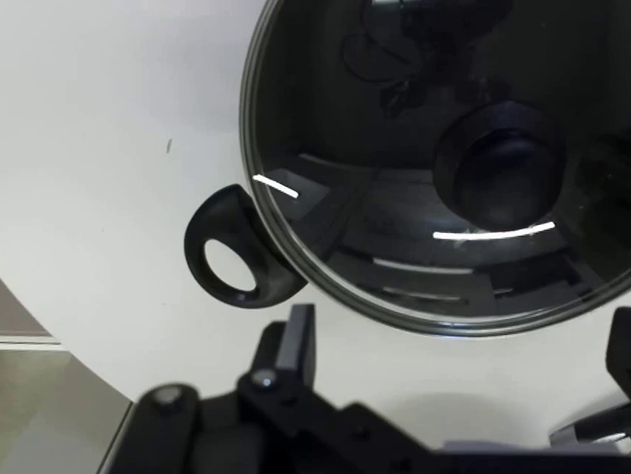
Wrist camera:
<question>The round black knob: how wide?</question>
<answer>52 millimetres</answer>
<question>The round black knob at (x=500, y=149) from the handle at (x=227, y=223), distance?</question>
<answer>171 millimetres</answer>
